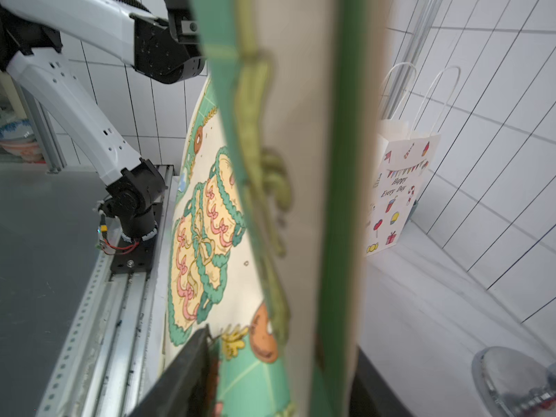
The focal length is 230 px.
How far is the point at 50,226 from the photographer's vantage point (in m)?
0.462

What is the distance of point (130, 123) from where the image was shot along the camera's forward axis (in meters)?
0.634

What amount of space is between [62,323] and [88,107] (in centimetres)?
31.1

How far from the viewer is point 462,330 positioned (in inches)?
17.62

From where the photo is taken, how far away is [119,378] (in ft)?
0.985

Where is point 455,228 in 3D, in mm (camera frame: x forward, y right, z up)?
(639, 470, -50)

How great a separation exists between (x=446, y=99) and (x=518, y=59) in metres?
0.151

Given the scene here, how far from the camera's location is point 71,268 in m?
0.403

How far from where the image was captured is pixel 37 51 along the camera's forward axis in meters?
0.314

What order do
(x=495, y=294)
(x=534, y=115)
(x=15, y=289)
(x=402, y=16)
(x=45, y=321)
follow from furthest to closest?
1. (x=402, y=16)
2. (x=495, y=294)
3. (x=534, y=115)
4. (x=15, y=289)
5. (x=45, y=321)

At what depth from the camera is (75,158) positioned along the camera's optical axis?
62.9 cm

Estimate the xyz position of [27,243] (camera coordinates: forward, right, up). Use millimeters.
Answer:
(424, -479, -62)

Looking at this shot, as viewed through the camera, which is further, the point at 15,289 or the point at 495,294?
the point at 495,294

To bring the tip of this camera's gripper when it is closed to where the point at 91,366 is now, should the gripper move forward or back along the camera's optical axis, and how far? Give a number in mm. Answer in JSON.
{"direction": "forward", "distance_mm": 209}

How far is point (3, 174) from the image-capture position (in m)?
0.557

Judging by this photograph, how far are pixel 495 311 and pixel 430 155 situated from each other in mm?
328

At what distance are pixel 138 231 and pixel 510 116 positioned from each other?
32.15 inches

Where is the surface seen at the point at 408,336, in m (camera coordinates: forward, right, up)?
(0.420, 0.229, -0.209)

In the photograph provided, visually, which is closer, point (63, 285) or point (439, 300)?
point (63, 285)

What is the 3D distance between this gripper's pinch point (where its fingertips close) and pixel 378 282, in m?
0.473

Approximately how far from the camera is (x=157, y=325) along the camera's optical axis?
0.358m

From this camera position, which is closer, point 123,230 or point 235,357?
point 235,357

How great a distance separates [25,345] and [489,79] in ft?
3.224

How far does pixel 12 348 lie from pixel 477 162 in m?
0.932

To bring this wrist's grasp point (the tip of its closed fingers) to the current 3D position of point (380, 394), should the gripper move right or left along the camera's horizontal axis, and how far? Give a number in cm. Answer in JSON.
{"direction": "right", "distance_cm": 3.1}

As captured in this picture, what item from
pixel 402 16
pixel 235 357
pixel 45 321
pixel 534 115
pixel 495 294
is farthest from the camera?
pixel 402 16

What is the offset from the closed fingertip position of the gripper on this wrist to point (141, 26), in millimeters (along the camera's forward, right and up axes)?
(182, -163, 258)
